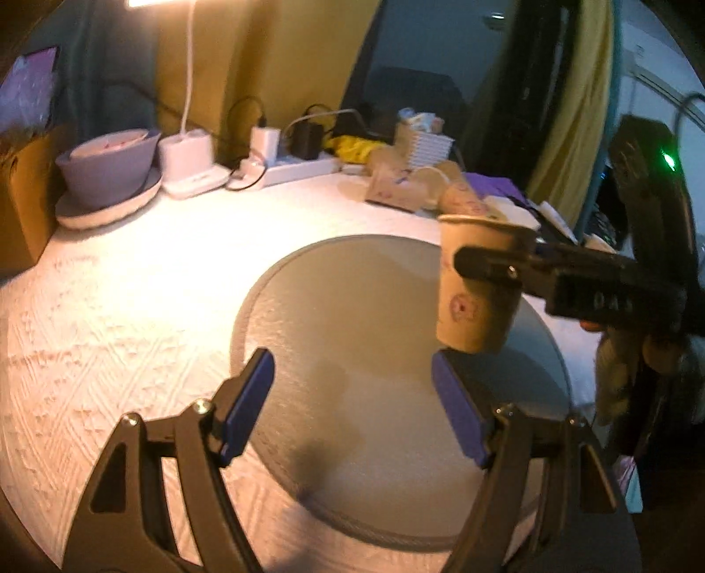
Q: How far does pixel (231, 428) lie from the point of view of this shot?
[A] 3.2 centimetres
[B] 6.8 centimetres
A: [B] 6.8 centimetres
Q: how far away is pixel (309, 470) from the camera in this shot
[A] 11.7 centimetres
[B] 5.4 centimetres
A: [A] 11.7 centimetres
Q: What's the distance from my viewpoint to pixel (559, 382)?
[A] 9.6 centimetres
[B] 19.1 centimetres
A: [B] 19.1 centimetres
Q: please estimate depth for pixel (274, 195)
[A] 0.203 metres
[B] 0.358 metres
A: [B] 0.358 metres
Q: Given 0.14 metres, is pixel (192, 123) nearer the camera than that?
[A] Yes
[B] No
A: [B] No
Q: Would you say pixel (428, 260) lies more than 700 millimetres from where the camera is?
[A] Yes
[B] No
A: [B] No
